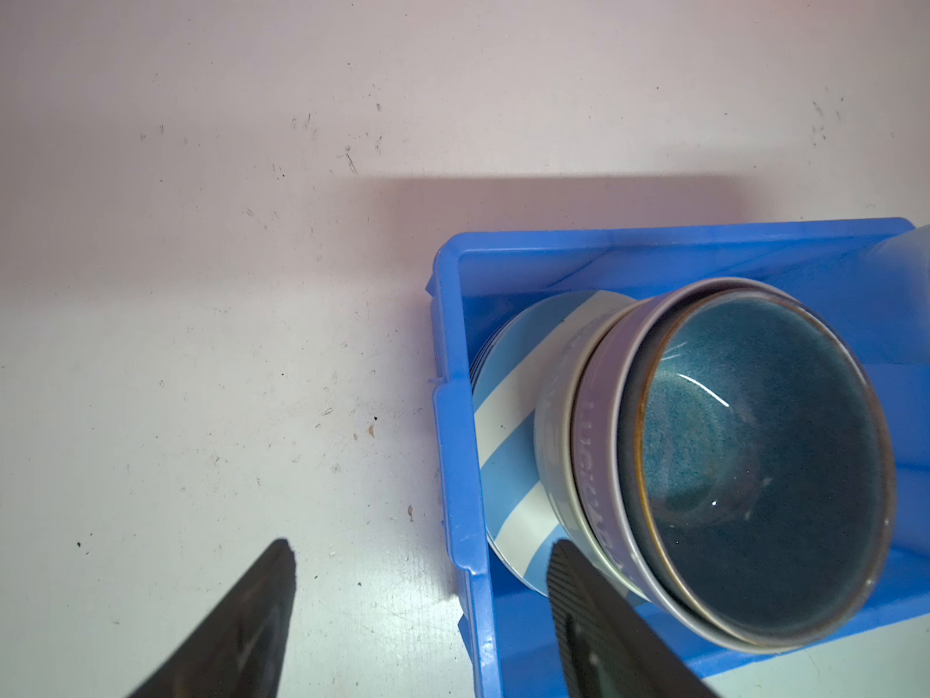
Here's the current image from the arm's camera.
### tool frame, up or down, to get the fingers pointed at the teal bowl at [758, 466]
down

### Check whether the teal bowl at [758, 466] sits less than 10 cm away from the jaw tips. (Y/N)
N

